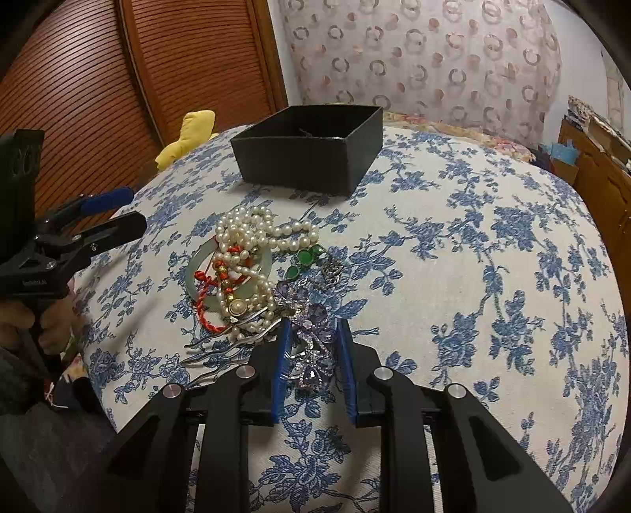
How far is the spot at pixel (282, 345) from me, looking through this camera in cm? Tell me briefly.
Around 9.6cm.
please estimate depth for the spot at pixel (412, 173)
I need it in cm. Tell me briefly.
Maybe 22.9cm.
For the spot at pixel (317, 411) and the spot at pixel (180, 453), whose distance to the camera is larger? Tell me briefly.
Looks like the spot at pixel (317, 411).
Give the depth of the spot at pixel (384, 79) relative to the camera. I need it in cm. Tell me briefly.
148.3cm.
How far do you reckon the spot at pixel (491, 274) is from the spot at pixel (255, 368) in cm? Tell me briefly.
About 16.0cm, straight-line.
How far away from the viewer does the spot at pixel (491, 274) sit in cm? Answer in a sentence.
The depth is 13.8cm.
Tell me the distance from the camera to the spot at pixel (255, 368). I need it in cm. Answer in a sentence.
I'd say 7.9cm.
